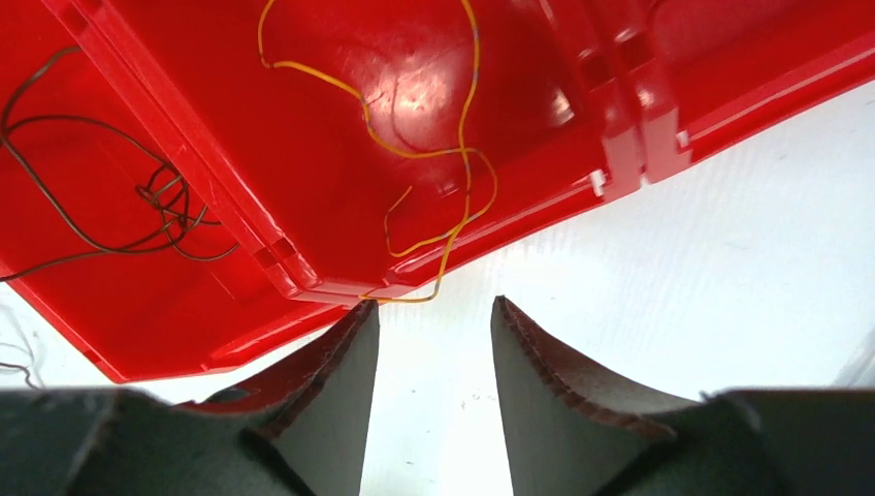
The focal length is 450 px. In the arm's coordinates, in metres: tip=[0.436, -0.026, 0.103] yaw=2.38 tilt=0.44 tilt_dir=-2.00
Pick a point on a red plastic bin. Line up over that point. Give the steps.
Red plastic bin: pixel (165, 315)
Going straight down, the gripper lands at: (448, 249)
Offset right in the image ≈ -0.148 m
Offset up in the image ≈ -0.052 m
Image right, in the arm's axes = (cos(yaw), sin(yaw)) = (cos(2.38), sin(2.38)) = (-0.724, 0.690)
Image up, in the arm's axes = (-sin(yaw), cos(yaw)) = (-0.690, -0.724)
Move = offset right × image right + offset up × image up = -0.148 × (-0.724, 0.690) + (-0.052) × (-0.690, -0.724) = (0.143, -0.064) m
New position = tip + move = (0.436, -0.026) + (0.143, -0.064) = (0.579, -0.090) m
Distance to move = √(0.143² + (-0.064)²) = 0.157 m
Lined up before the move (within 0.02 m)? 0.157 ≥ 0.02, so no
